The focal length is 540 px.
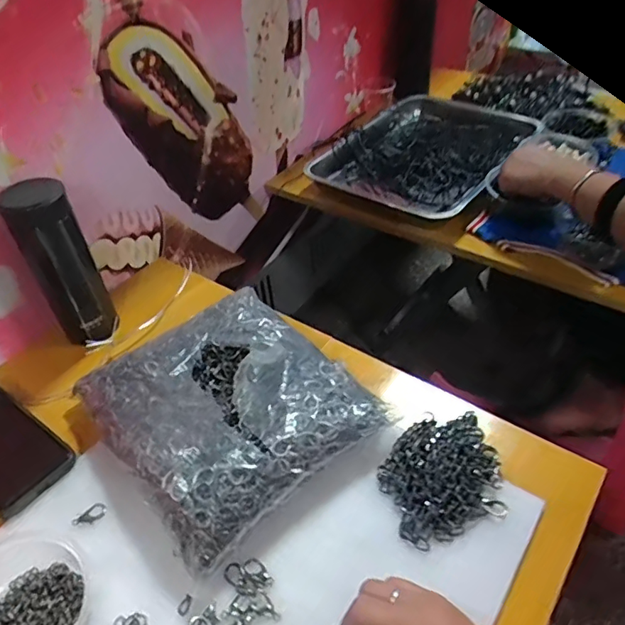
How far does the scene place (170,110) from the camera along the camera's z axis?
0.706 meters

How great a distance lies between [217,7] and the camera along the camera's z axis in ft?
2.324

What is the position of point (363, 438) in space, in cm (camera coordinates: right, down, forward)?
(4.7, 11.7, 49.8)

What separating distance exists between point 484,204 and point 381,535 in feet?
1.649

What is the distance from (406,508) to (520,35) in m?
1.200

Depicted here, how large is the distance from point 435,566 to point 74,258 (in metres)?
0.484

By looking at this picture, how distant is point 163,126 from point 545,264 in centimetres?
52.7

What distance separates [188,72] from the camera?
707 mm

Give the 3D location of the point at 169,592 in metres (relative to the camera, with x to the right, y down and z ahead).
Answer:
(-0.115, 0.225, 0.430)

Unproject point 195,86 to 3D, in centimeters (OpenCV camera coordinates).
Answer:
(-15.8, -30.6, 72.4)

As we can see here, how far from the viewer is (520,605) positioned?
1.611ft

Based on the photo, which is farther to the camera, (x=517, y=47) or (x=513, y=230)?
(x=517, y=47)

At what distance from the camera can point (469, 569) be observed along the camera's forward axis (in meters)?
0.438

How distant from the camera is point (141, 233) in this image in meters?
0.742

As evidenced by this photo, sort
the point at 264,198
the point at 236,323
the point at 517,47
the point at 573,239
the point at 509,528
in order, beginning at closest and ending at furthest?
the point at 509,528, the point at 236,323, the point at 573,239, the point at 264,198, the point at 517,47

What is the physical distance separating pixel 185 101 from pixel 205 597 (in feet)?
1.956

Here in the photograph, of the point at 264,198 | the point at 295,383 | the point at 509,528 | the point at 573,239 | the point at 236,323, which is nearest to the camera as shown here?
the point at 509,528

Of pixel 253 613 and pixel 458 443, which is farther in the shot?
pixel 458 443

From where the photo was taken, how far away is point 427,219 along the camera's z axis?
747 mm

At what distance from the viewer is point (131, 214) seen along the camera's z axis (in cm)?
71.7

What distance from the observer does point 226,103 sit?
30.56 inches

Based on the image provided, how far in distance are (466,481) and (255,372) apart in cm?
22.1

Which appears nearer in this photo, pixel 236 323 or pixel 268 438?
pixel 268 438
